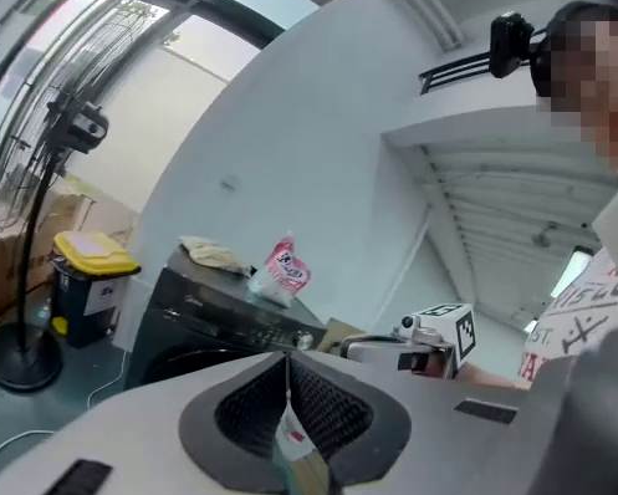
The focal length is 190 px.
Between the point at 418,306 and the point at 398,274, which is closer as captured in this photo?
the point at 398,274

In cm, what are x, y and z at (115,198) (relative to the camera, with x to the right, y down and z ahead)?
(-135.6, -38.4, 91.0)

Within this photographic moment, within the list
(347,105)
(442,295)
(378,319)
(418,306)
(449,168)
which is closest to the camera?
(347,105)

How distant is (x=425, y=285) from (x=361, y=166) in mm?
2377

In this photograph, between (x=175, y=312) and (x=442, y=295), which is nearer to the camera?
(x=175, y=312)

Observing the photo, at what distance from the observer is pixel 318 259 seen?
4.893 feet

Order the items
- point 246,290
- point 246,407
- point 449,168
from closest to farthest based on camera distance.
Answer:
point 246,407, point 246,290, point 449,168

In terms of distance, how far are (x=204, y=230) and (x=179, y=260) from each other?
0.627m

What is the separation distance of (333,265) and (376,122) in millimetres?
1330

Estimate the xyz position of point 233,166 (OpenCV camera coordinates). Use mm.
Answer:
(-447, -502, 1035)

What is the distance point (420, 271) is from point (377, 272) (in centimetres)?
122.1

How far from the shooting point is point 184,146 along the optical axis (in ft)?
2.840

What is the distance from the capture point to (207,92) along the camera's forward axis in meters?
1.068

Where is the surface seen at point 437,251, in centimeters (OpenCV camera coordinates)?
(208.1, 4.6, 280.5)

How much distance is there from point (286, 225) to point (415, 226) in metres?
1.671

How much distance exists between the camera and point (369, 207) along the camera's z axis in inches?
65.39

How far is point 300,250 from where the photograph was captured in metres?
1.387

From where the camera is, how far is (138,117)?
0.874 metres

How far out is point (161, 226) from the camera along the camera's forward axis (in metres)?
0.876

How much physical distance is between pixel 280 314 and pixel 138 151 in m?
1.472

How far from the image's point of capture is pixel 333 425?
6.4 centimetres

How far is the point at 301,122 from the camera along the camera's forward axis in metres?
1.187

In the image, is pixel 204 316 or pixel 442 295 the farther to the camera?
pixel 442 295
